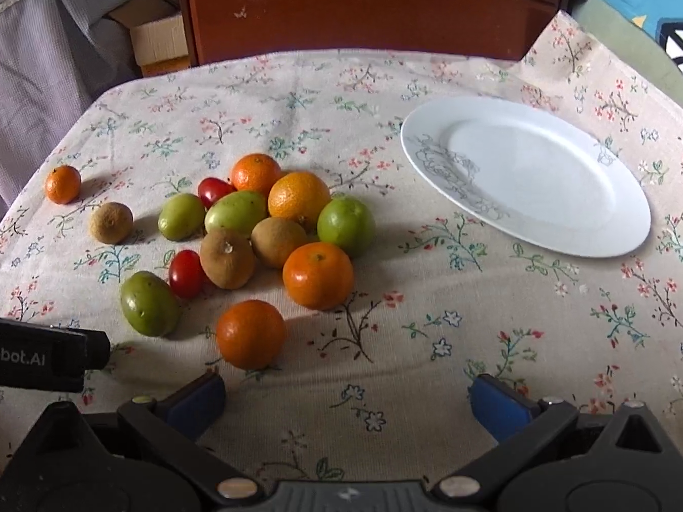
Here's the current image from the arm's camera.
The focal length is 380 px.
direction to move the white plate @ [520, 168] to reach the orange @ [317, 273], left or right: left
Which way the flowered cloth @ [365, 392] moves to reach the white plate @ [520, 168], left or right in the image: right.
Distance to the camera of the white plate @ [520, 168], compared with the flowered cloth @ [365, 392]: farther.
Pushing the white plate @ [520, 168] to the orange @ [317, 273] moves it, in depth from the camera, closer
